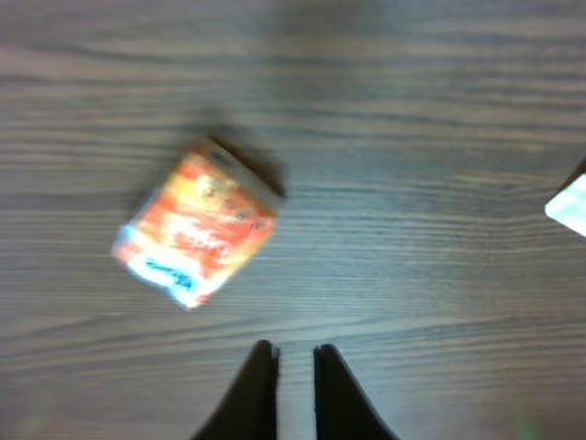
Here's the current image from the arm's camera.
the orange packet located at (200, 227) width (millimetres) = 73
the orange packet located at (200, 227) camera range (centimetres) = 18
